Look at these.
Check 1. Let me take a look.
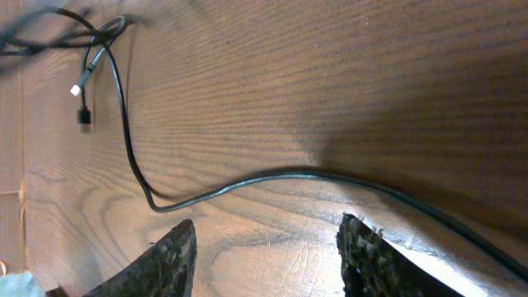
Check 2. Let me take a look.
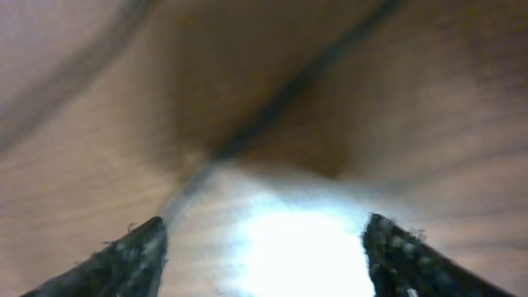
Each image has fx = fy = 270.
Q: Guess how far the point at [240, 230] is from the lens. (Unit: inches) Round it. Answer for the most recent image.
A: 5 inches
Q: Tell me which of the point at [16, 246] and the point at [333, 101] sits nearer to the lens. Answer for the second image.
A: The point at [333, 101]
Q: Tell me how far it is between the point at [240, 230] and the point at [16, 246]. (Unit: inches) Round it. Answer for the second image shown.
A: 5 inches
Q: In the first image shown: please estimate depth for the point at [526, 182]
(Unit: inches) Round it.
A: 3 inches
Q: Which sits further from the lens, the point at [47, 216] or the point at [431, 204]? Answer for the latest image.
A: The point at [47, 216]
